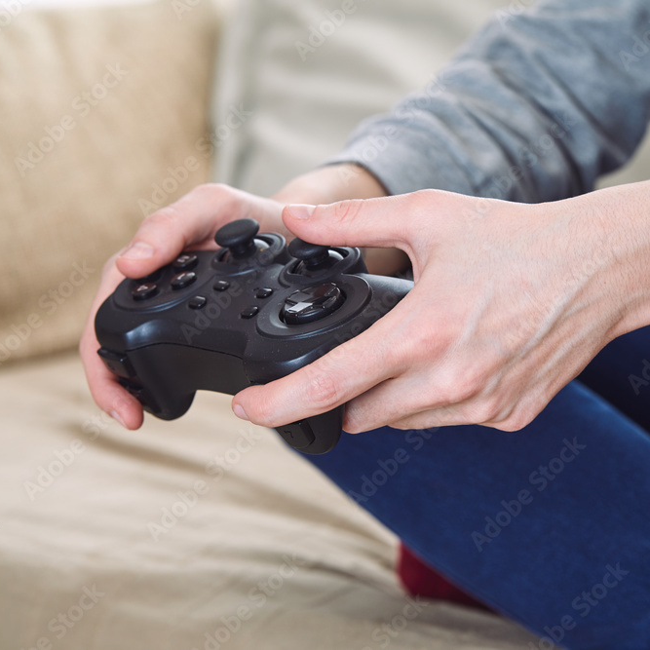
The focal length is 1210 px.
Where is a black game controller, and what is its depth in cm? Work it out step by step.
Location: (242, 322)
Endpoints: (101, 348), (411, 286)
Apparent size = √((411 - 101)² + (348 - 286)²) = 316 px
Actual size ≈ 13.5 cm
Distance = focal length · actual size / apparent size = 1210 · 13.5 / 316 = 51.7 cm
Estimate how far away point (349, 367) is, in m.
0.464
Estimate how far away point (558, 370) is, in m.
0.508
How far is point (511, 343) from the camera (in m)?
0.484
